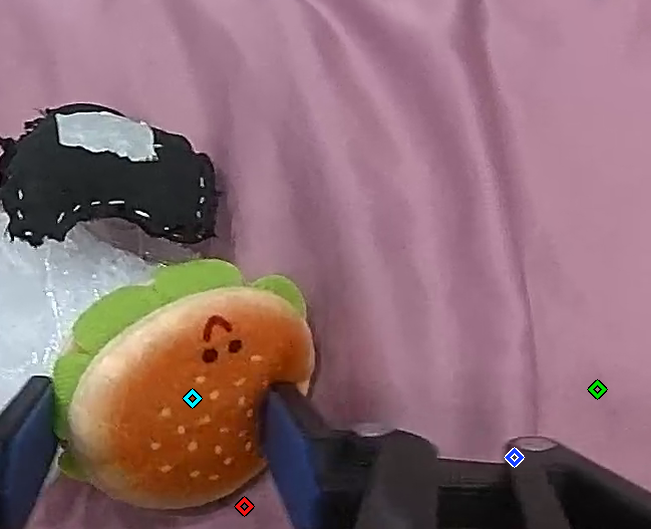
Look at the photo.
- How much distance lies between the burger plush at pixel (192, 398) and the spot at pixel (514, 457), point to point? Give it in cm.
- roughly 6.0 centimeters
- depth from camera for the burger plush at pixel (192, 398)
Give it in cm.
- roughly 13.0 centimeters
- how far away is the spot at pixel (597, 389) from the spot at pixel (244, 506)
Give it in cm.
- roughly 8.3 centimeters
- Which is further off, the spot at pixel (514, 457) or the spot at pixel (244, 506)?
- the spot at pixel (244, 506)
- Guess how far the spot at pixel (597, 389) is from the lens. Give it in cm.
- roughly 15.9 centimeters
